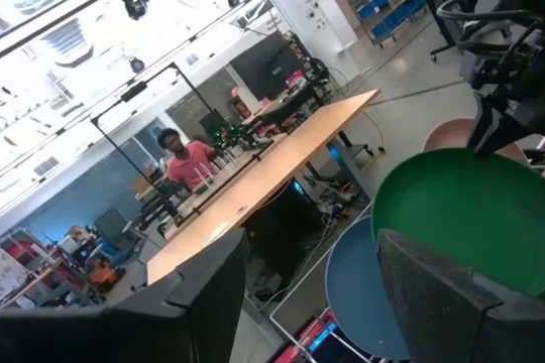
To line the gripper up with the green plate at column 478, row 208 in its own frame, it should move 25.2 cm right and 12.4 cm down.
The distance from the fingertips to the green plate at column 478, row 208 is 41.5 cm.
